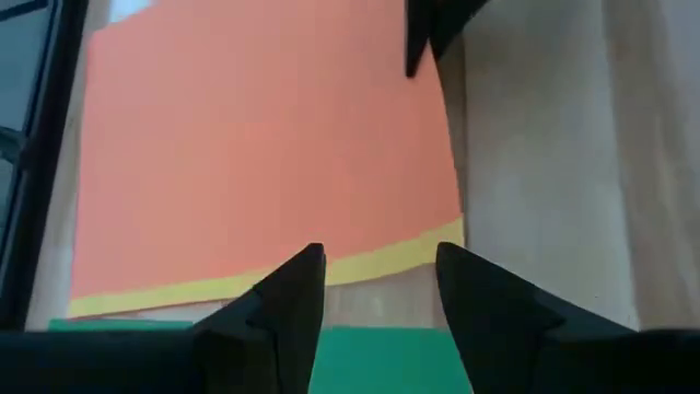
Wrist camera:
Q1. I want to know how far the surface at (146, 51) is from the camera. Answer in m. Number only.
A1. 0.303

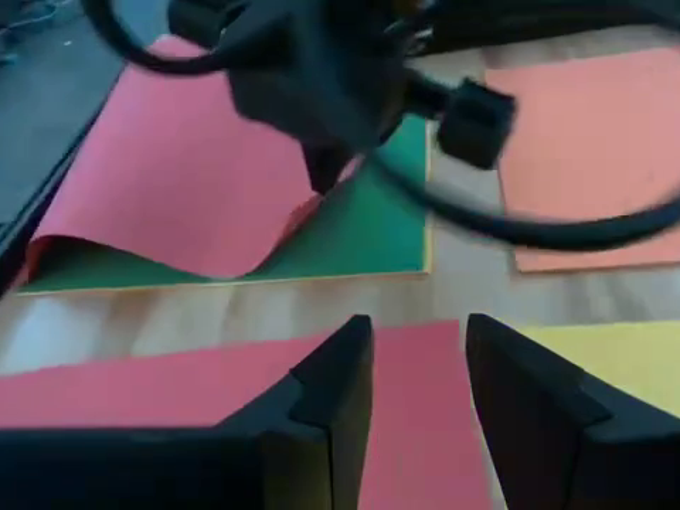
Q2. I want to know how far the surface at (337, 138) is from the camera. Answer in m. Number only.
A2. 0.188

